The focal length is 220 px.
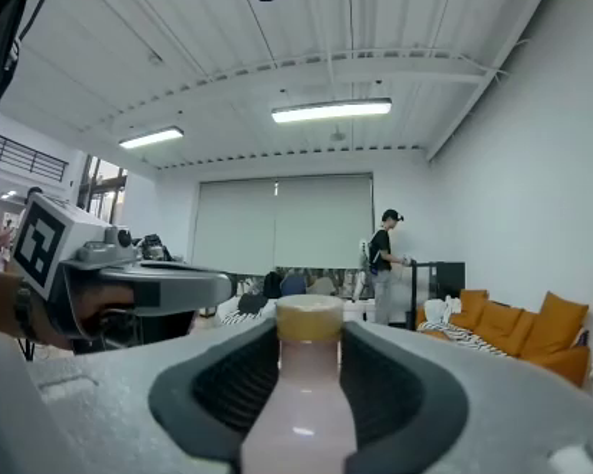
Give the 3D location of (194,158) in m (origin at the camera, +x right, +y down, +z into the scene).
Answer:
(-2.172, -1.621, 4.157)

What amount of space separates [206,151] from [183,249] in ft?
7.089

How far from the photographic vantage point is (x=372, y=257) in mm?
2975

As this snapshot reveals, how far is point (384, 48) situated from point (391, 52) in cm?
9.3

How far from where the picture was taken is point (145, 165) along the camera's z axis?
170.28 inches

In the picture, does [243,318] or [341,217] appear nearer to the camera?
[243,318]

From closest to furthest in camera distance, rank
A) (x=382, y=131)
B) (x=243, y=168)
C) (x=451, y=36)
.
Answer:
1. (x=451, y=36)
2. (x=382, y=131)
3. (x=243, y=168)

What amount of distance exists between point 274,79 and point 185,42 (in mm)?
965

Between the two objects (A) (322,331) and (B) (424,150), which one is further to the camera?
(B) (424,150)

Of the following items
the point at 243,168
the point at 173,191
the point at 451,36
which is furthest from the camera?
the point at 173,191

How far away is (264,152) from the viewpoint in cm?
392.8

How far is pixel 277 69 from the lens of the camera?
1852mm

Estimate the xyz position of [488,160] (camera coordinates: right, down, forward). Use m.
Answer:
(2.159, -0.815, 1.829)

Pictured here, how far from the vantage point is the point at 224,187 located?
4499 millimetres

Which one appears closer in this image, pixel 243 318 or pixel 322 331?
pixel 322 331

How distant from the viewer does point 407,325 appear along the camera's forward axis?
3.138m

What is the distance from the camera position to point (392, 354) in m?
0.075

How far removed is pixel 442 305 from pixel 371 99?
8.380ft

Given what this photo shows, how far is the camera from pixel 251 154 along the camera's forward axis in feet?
13.070

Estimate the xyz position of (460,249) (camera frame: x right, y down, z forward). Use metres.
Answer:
(2.335, 0.219, 2.656)

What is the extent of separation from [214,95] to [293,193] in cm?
238.9

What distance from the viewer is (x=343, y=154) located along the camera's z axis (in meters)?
3.754

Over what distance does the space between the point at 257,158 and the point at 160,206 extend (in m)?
2.733
